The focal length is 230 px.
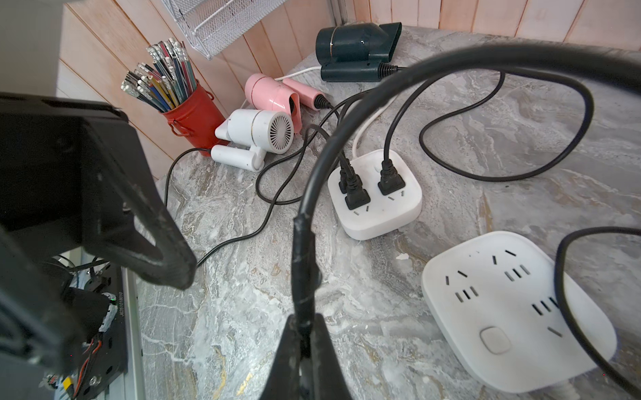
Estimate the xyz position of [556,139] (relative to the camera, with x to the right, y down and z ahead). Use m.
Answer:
(0.261, -0.063, 0.268)

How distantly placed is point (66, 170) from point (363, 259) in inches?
9.73

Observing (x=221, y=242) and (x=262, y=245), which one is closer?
(x=262, y=245)

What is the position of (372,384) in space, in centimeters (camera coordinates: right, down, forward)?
(4.5, 15.3, 20.7)

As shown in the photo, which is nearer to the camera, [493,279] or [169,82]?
[493,279]

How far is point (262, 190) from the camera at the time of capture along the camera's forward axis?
37.6 centimetres

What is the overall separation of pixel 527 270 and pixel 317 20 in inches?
26.58

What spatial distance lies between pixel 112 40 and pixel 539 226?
0.67 metres

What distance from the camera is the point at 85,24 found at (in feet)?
1.17

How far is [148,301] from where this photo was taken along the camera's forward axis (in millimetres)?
334

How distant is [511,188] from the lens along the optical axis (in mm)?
256

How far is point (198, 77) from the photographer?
0.50 metres

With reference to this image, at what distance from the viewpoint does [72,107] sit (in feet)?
0.29

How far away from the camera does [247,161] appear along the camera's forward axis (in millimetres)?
387

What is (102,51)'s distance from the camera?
384 millimetres

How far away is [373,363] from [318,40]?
1.687 feet

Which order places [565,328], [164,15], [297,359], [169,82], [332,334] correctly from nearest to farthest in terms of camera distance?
[297,359], [565,328], [332,334], [169,82], [164,15]

